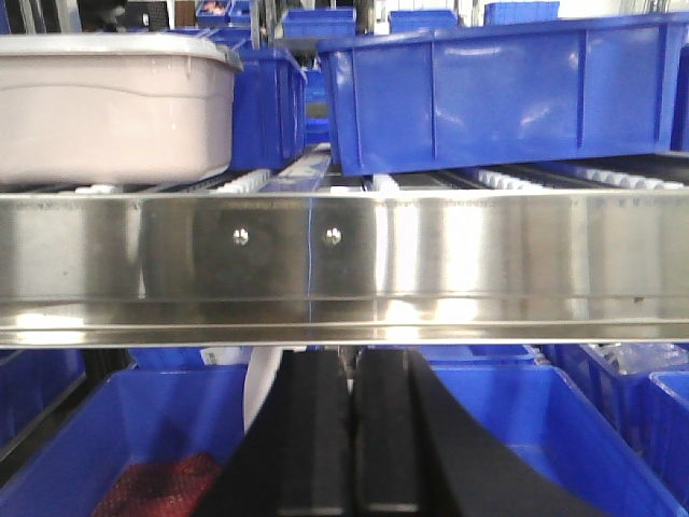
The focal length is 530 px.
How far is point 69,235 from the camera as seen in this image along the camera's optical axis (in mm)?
329

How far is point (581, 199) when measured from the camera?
324mm

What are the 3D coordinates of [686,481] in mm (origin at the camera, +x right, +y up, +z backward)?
(467, -326, -729)

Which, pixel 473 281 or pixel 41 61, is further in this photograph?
pixel 41 61

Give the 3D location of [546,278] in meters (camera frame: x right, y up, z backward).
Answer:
(0.129, -0.023, -0.340)

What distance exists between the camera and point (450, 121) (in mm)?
690

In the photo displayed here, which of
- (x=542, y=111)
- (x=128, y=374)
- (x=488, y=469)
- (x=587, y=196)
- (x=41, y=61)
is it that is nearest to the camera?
(x=488, y=469)

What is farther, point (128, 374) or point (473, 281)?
point (128, 374)

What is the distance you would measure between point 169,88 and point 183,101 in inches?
0.73

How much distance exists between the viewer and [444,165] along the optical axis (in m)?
0.71

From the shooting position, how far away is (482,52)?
2.167 feet

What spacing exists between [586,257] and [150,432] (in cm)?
77.7

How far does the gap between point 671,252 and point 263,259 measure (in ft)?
0.83

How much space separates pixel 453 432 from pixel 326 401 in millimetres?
23

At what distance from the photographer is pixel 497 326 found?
35.1cm

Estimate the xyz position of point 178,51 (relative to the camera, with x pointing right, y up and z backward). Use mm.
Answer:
(-163, 190, -535)

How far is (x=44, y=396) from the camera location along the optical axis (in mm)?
1026

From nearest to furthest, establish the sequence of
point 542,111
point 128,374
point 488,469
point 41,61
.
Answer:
point 488,469 → point 41,61 → point 542,111 → point 128,374

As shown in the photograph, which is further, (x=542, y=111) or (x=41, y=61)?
(x=542, y=111)

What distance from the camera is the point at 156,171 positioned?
0.58 meters

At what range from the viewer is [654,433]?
32.23 inches

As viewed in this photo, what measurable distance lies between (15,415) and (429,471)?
1082 millimetres

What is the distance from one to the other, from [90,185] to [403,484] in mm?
601
